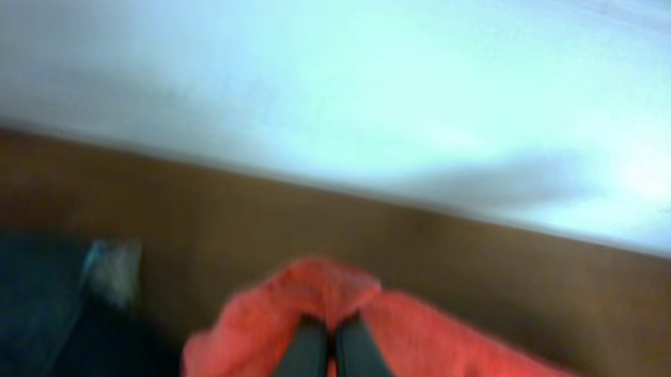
The distance from the camera to the spot at [408, 152] is four hundred eighty-five millimetres.
The z-distance from the camera to the spot at [160, 281] is four hundred forty-four millimetres.
The distance between the lens and the spot at [530, 151] is four hundred sixty-four millimetres.
The range from the camera to the spot at [505, 291] is five hundred fifty-six millimetres.
Looking at the spot at [109, 68] and the spot at [250, 258], the camera sits closer to the spot at [109, 68].
